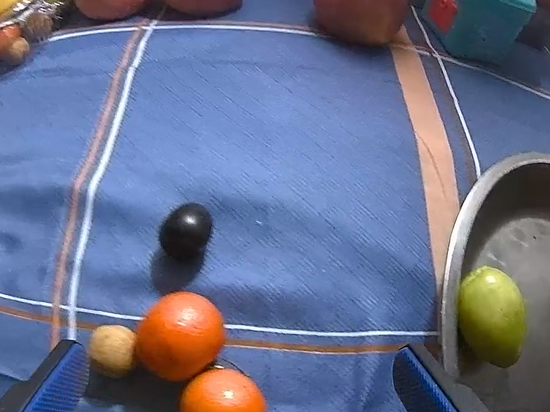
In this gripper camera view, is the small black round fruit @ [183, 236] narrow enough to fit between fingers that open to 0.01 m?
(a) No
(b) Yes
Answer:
a
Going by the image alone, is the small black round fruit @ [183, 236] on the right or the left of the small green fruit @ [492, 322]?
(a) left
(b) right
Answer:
a
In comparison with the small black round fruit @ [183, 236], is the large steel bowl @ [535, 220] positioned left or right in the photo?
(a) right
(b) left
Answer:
a
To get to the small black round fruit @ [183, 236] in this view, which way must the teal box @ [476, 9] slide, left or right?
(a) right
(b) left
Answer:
b
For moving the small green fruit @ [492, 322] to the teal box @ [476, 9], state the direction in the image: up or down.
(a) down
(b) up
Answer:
b
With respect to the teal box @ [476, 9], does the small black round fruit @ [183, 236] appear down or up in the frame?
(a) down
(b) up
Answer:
a
